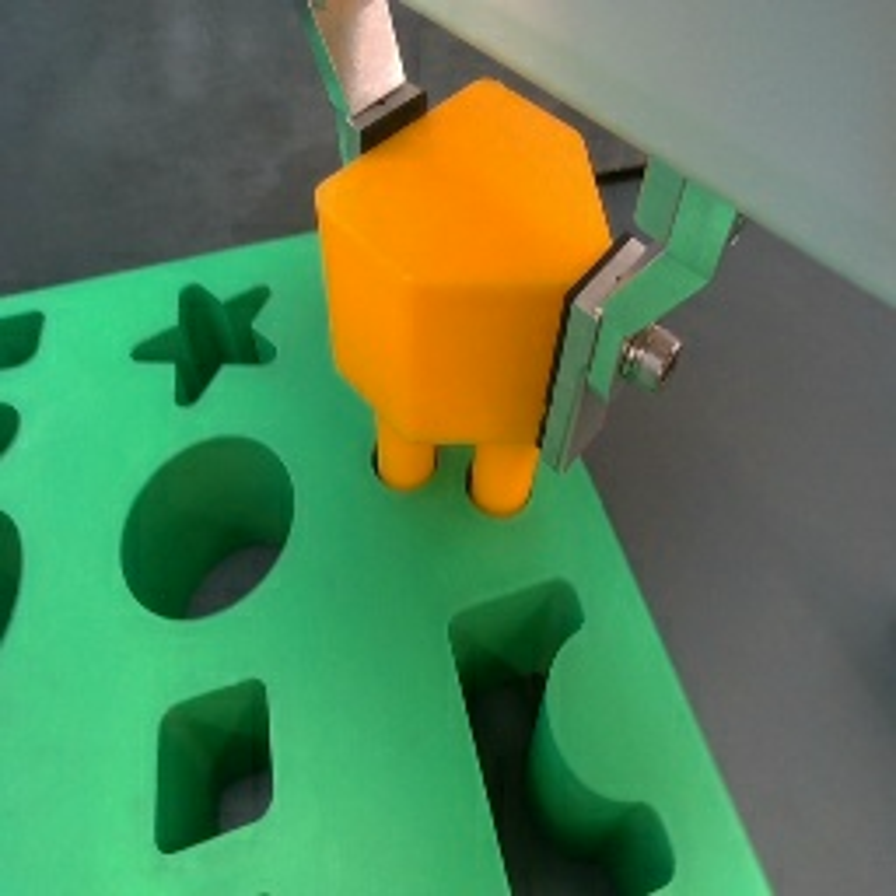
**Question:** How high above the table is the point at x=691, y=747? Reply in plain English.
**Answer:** The point at x=691, y=747 is 4.8 cm above the table.

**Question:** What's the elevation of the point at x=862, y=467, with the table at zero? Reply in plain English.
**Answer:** Measured up from the table, the point at x=862, y=467 is at 0.0 cm.

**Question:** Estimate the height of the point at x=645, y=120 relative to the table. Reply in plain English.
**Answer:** The point at x=645, y=120 is 15.4 cm above the table.

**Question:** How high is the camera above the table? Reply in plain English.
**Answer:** The lens's height over the table is 18.7 cm.

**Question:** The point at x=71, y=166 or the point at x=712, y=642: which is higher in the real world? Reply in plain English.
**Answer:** The one that's higher is the point at x=71, y=166.

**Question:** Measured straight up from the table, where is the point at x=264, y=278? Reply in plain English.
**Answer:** Measured up from the table, the point at x=264, y=278 is at 4.9 cm.

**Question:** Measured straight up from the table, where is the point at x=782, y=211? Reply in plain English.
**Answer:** Measured up from the table, the point at x=782, y=211 is at 15.2 cm.

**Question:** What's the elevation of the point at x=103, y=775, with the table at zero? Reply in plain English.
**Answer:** The point at x=103, y=775 is 4.8 cm above the table.

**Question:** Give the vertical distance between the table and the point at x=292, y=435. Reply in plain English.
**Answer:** Measured up from the table, the point at x=292, y=435 is at 4.8 cm.

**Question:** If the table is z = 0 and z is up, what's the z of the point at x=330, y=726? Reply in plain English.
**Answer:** Measured up from the table, the point at x=330, y=726 is at 4.8 cm.

